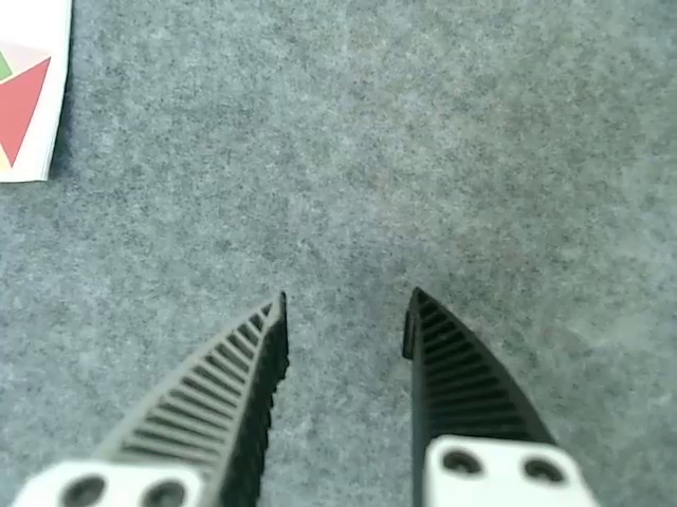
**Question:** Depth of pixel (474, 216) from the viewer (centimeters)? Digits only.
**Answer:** 18.3

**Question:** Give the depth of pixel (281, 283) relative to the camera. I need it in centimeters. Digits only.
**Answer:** 18.1

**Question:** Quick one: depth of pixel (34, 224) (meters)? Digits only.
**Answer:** 0.176

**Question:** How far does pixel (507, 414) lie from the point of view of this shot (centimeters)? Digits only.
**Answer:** 8.5

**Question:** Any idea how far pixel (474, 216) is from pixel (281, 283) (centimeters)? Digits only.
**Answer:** 7.8

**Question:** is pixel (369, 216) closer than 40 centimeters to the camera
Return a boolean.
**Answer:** True

